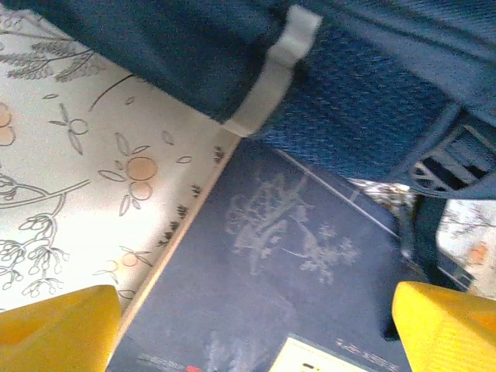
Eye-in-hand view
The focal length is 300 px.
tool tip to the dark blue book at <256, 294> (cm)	6.2
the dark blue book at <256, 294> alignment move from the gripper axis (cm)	right 0.1, down 4.4
